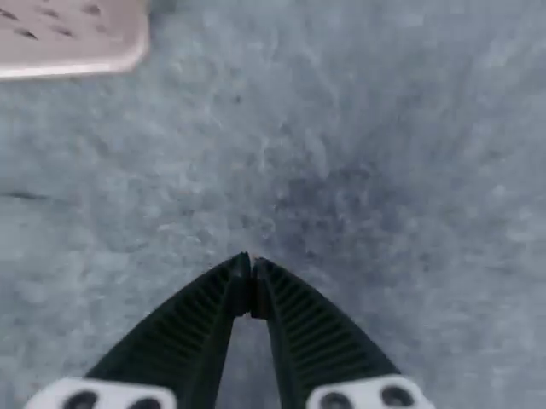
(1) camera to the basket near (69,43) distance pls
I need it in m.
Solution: 0.196 m
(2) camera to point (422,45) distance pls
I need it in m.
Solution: 0.223 m
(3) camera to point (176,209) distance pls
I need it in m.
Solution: 0.199 m
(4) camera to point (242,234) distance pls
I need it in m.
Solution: 0.200 m
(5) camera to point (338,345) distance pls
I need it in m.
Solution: 0.090 m
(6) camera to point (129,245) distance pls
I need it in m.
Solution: 0.194 m
